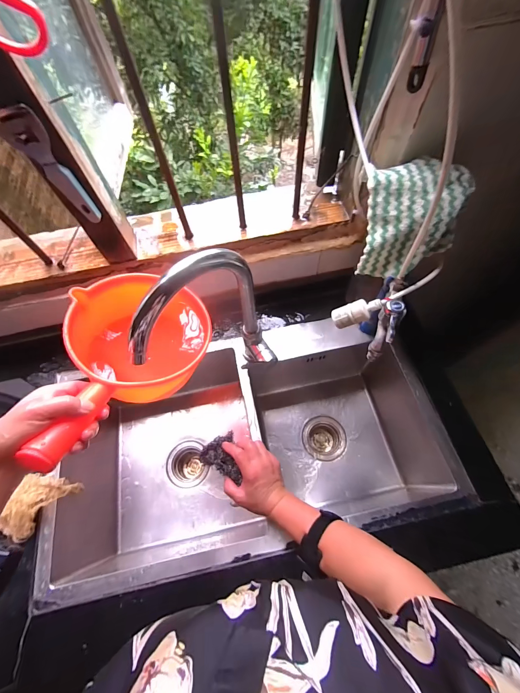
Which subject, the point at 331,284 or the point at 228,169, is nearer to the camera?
the point at 331,284

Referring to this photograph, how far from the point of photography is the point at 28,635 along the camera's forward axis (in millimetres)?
418

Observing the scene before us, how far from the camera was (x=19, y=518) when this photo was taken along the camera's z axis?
0.46 meters

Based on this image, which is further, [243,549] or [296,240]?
[296,240]

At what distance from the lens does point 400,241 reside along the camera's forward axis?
0.40 metres

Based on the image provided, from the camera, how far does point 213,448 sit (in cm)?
49.8

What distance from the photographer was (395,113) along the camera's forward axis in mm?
385

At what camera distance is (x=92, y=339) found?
0.44 meters

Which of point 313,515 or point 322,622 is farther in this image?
point 313,515

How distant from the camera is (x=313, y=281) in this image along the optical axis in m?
0.64

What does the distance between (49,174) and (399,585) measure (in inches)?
24.67

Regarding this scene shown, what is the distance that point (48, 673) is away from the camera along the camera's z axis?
0.40 m

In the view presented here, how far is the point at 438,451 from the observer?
515mm

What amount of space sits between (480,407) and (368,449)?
806 mm

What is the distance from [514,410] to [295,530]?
1331 mm

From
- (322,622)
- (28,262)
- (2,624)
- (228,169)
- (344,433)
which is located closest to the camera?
(322,622)

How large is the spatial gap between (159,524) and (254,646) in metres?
0.54

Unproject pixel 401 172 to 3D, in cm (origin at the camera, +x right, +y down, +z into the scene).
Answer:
(19.1, -23.6, 38.2)

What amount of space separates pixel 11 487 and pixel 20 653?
0.35 meters

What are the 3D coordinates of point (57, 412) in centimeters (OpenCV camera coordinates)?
(-20.3, 6.6, 28.3)

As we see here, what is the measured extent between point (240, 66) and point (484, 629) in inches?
111.83

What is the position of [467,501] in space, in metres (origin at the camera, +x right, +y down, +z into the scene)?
(0.346, 0.260, 0.472)

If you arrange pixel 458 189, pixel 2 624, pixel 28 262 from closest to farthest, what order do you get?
pixel 458 189, pixel 2 624, pixel 28 262
